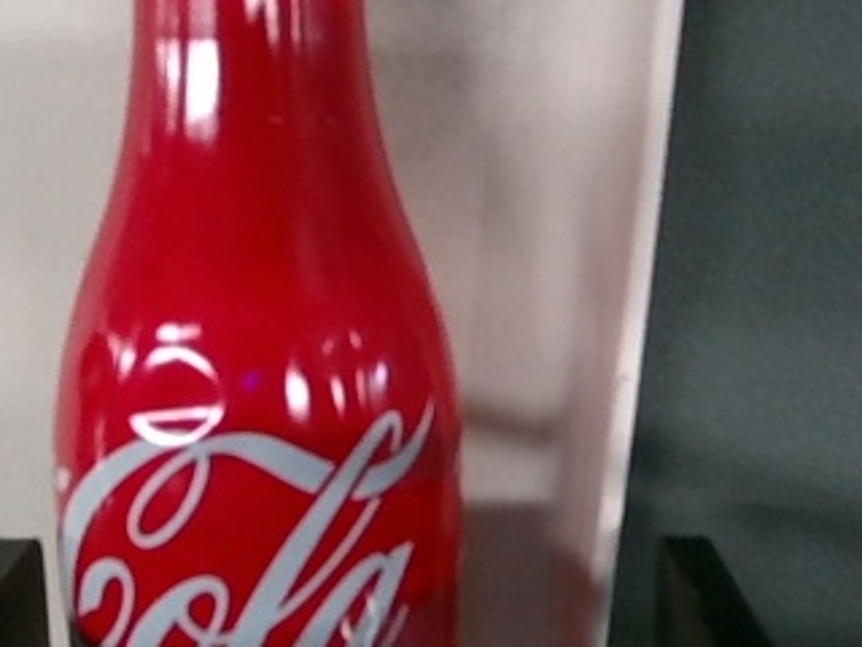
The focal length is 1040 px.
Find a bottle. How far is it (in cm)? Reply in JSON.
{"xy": [259, 408], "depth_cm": 11.5}
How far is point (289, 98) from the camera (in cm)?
12.0
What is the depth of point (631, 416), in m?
0.162
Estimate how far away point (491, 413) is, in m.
0.166
